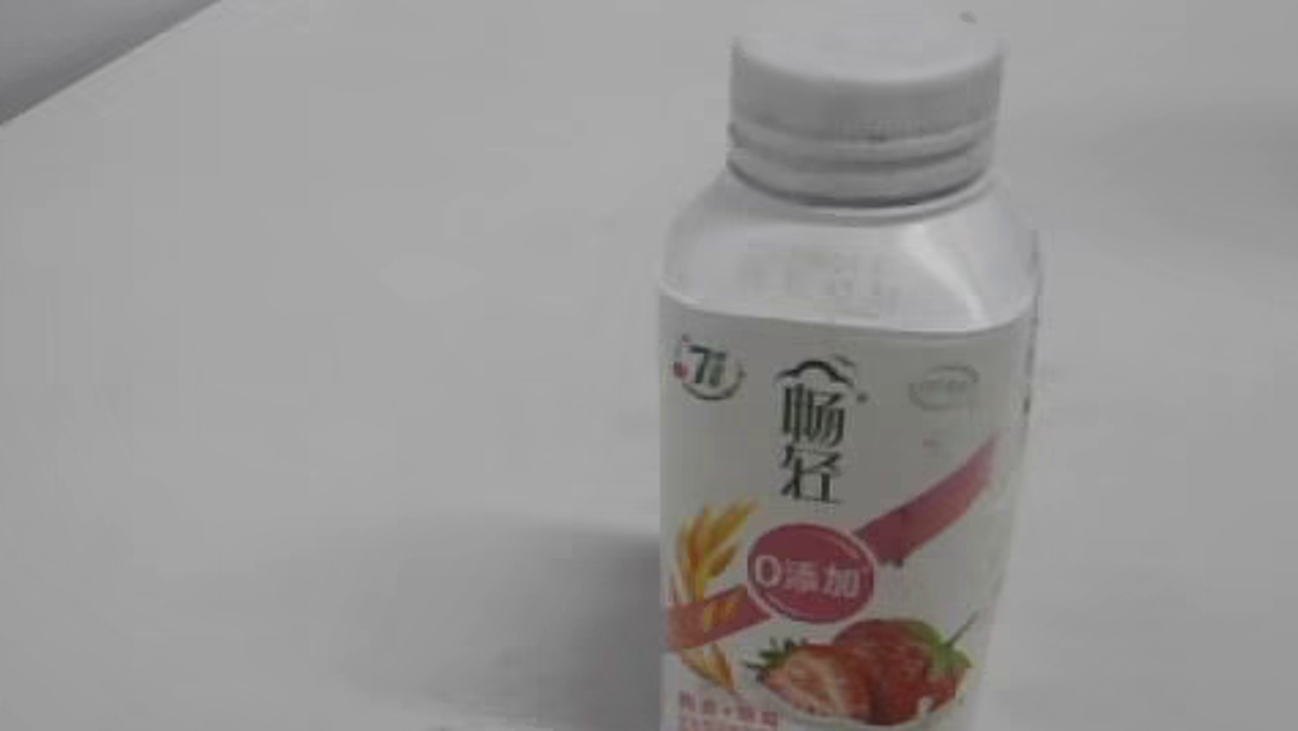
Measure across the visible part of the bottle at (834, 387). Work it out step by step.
Physical size ≈ 5.6 cm
Edges: (664, 373), (1027, 404)
Apparent size = √((1027 − 664)² + (404 − 373)²) = 364 px
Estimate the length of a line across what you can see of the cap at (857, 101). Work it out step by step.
Physical size ≈ 3.8 cm
Edges: (731, 98), (996, 105)
Apparent size = √((996 − 731)² + (105 − 98)²) = 265 px
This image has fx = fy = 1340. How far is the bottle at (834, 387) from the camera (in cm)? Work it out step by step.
Distance from the camera = focal length × physical size ÷ apparent size = 1340 × 5.6 ÷ 364 = 20.6 cm
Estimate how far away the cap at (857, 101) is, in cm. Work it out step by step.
Distance from the camera = focal length × physical size ÷ apparent size = 1340 × 3.8 ÷ 265 = 19.2 cm
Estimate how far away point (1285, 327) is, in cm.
38.8
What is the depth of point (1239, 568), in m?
0.297
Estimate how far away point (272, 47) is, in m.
0.581
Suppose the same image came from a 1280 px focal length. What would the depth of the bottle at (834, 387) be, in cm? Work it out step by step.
Distance from the camera = focal length × physical size ÷ apparent size = 1280 × 5.6 ÷ 364 = 19.7 cm
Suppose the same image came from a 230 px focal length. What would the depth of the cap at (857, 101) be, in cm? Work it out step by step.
Distance from the camera = focal length × physical size ÷ apparent size = 230 × 3.8 ÷ 265 = 3.3 cm
